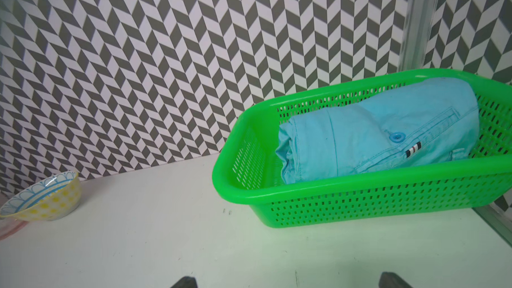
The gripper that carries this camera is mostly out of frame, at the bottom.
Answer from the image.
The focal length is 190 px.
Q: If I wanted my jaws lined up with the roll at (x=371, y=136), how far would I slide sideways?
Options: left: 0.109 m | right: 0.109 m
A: right: 0.109 m
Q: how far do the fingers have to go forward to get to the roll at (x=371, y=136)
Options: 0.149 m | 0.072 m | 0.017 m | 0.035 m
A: 0.149 m
